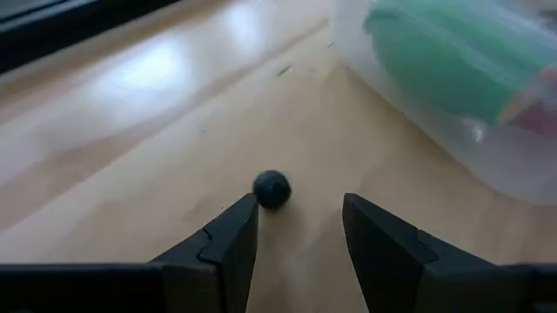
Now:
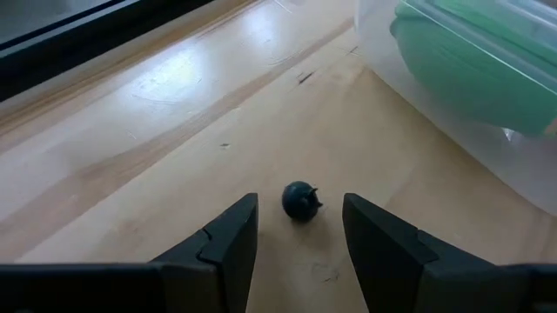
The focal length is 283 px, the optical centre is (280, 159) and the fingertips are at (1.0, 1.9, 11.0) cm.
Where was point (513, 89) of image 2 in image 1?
[472, 79]
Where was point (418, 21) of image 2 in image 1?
[390, 19]
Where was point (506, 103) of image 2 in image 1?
[467, 93]
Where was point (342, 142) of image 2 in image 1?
[316, 132]
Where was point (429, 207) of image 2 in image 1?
[397, 193]
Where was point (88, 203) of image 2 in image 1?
[63, 187]
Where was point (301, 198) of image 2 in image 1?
[275, 187]
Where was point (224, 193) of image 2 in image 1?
[201, 180]
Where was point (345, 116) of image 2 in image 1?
[319, 108]
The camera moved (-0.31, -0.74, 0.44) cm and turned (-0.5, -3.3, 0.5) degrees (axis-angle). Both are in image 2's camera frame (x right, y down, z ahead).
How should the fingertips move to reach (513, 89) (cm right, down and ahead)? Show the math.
In image 1: (472, 79)
Lens distortion: small
With the camera's turn undone = (472, 79) rotated by (0.5, 3.3, -0.5) degrees = (497, 71)
Disparity in y = 71 - 89 = -18 px
Pixels from centre = 71 - 159 = -88 px
Depth = (focal length * move down - pixels from centre * move ahead) / disparity = (283 * (-0.74) - (-88) * 0.44) / (-18) = (-209.42 - (-38.72)) / (-18) = -170.7 / (-18) = 9.5 cm
Right of the camera = (x - centre x) * depth / focal length = (513 - 280) * 9.5 / 283 = 7.8 cm
Down from the camera = (y - centre y) * depth / focal length = (89 - 159) * 9.5 / 283 = -2.3 cm
Offset = (right, down, depth) - fingertips = (7.8, -2.3, 9.5) - (1.0, 1.9, 11.0) = (6.8, -4.2, -1.5) cm
Between the fingers? no
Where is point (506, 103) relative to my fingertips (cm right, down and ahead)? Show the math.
In image 1: (467, 93)
Lens distortion: small
With the camera's turn undone = (467, 93) rotated by (0.5, 3.3, -0.5) degrees = (491, 86)
Disparity in y = 86 - 103 = -17 px
Pixels from centre = 86 - 159 = -73 px
Depth = (focal length * move down - pixels from centre * move ahead) / disparity = (283 * (-0.74) - (-73) * 0.44) / (-17) = (-209.42 - (-32.12)) / (-17) = -177.3 / (-17) = 10.4 cm
Right of the camera = (x - centre x) * depth / focal length = (506 - 280) * 10.4 / 283 = 8.3 cm
Down from the camera = (y - centre y) * depth / focal length = (103 - 159) * 10.4 / 283 = -2.1 cm
Offset = (right, down, depth) - fingertips = (8.3, -2.1, 10.4) - (1.0, 1.9, 11.0) = (7.3, -4.0, -0.6) cm
Between the fingers? no
